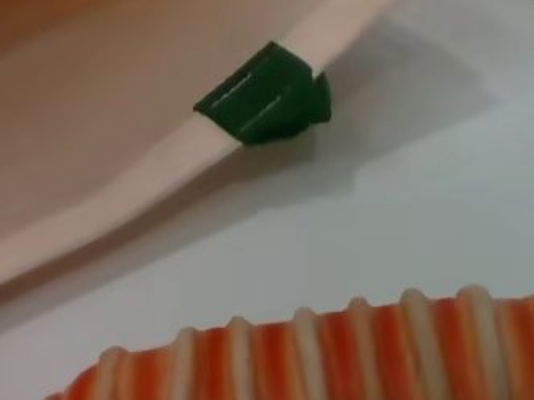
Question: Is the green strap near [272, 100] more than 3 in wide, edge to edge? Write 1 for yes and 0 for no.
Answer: 0

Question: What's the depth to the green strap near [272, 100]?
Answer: approximately 13.7 in

